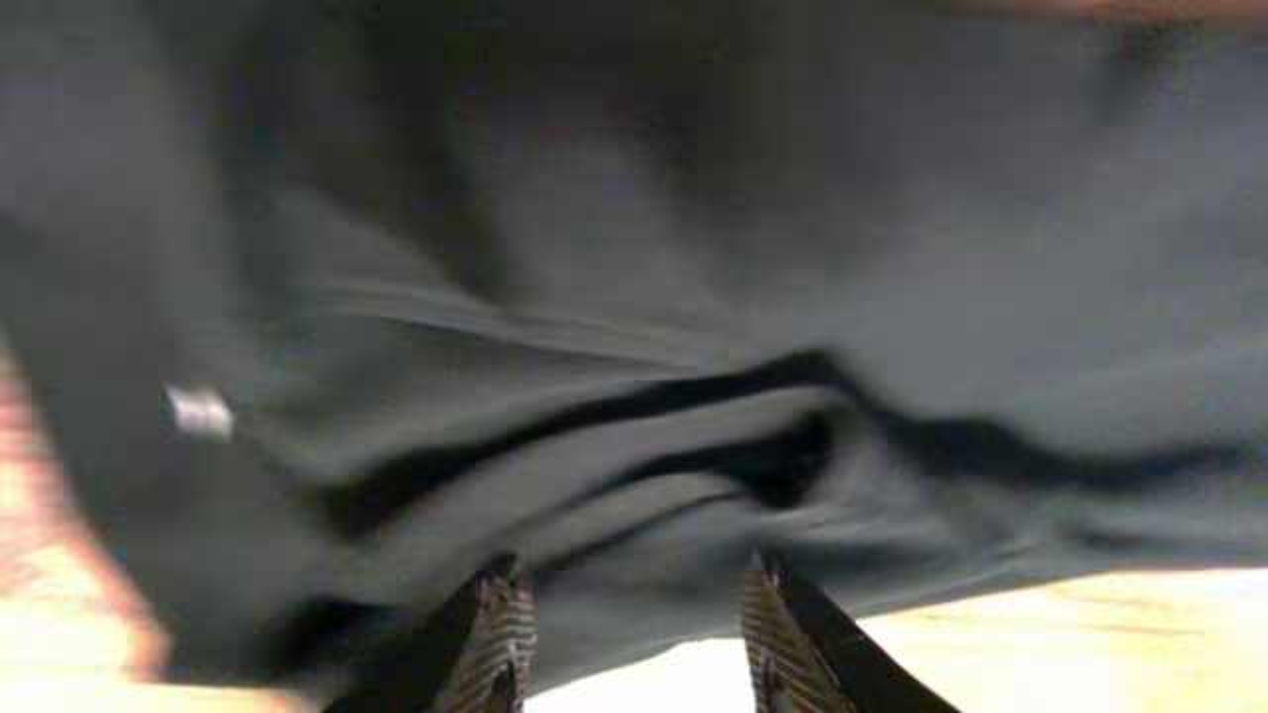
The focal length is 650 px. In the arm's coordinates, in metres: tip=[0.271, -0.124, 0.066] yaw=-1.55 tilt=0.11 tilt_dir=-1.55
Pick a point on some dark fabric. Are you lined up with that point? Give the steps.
Dark fabric: at (644, 286)
Spot straight below the gripper: (602, 346)
Offset right in the picture ≈ 0.011 m
Offset up in the picture ≈ 0.017 m
Picture right, in the arm's axes = (cos(yaw), sin(yaw)) = (cos(-1.55), sin(-1.55)) = (0.021, -1.000)
Picture up, in the arm's axes = (-sin(yaw), cos(yaw)) = (1.000, 0.021)
Move = offset right × picture right + offset up × picture up = 0.011 × (0.021, -1.000) + 0.017 × (1.000, 0.021) = (0.017, -0.011) m
Goal = tip + move = (0.271, -0.124) + (0.017, -0.011) = (0.288, -0.135) m
Length of the move = √(0.017² + (-0.011)²) = 0.02025 m
Lined up (within 0.02 m)? 0.02025 ≥ 0.02, so no
